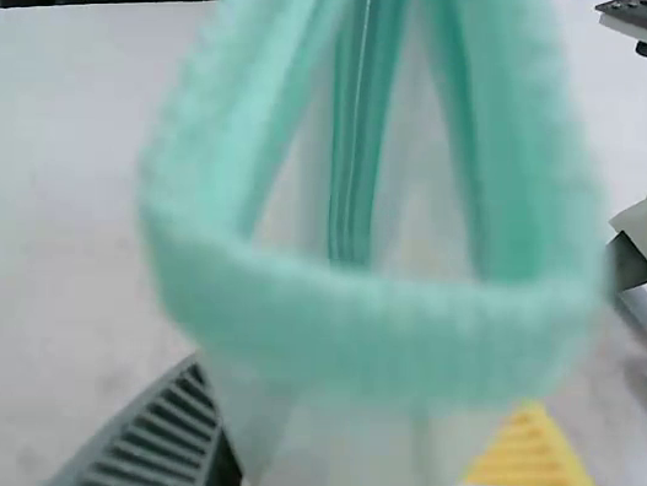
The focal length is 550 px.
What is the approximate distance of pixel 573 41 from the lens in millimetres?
420

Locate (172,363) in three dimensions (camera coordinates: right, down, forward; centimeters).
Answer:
(-6.8, 5.4, 24.9)

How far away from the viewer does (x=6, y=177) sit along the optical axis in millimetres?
305

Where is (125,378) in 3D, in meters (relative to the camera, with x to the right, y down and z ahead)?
(-0.087, 0.060, 0.244)

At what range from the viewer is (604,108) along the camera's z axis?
0.377 metres

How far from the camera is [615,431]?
24.8 centimetres

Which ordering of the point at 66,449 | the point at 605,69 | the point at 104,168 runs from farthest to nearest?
the point at 605,69 > the point at 104,168 > the point at 66,449

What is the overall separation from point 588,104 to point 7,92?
37.8 cm

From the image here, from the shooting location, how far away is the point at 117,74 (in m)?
0.361

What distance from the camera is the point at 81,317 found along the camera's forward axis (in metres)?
0.260

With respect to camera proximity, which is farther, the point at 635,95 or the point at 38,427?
the point at 635,95

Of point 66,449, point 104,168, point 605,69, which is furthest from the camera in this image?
point 605,69

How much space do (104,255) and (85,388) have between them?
70 mm

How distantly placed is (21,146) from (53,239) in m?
0.074

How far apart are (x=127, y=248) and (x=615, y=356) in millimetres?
247

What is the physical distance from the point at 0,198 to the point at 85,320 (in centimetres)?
9.5

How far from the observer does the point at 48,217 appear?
29.2 centimetres

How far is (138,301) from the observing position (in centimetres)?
26.7

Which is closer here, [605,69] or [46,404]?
[46,404]

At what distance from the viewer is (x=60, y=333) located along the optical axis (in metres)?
0.254

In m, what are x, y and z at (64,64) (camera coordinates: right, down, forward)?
(-0.171, -0.118, 0.363)

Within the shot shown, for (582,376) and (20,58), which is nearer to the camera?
(582,376)
